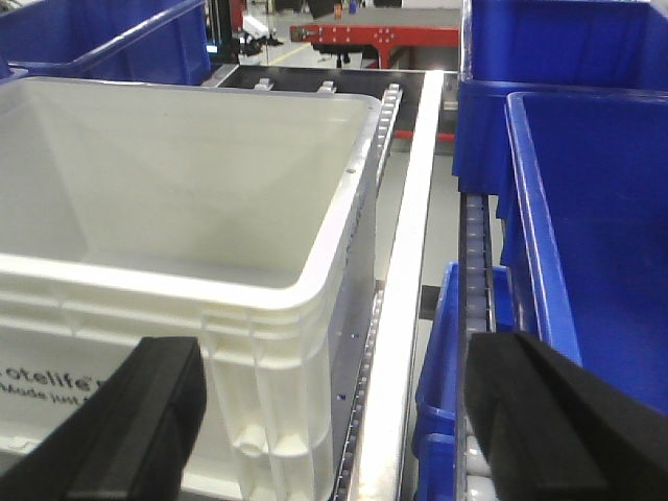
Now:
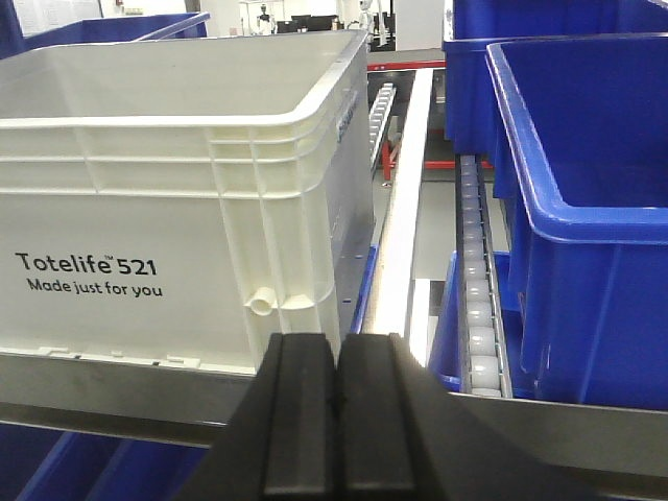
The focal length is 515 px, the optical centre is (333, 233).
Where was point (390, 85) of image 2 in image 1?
[397, 86]
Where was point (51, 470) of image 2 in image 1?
hidden
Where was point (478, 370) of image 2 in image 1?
[474, 495]
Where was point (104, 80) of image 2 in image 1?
[89, 118]
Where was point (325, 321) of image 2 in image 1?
[319, 460]
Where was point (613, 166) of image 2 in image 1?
[625, 225]
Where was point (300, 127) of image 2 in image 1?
[304, 309]
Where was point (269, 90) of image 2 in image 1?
[269, 146]
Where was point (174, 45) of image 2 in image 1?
[166, 92]
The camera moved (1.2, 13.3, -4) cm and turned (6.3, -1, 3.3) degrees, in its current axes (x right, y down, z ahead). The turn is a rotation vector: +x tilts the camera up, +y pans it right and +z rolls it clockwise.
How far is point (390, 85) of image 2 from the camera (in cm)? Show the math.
Same point in image 1: (397, 86)
Lens distortion: small
Without the rotation = (397, 86) rotated by (-6.3, 1, -3.3) degrees = (398, 142)
Shift in y = 142 − 85 = 57 px
Pixels from centre = 142 − 233 = -91 px
Depth = (focal length × move down − pixels from centre × move ahead) / shift = (515 × 13.3 − (-91) × (-4)) / 57 = (6849.5 − 364) / 57 = 6485.5 / 57 = 113.8 cm
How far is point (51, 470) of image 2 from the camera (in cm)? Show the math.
Same point in image 1: hidden, so can't triangulate
Depth ≈ 81.0 cm
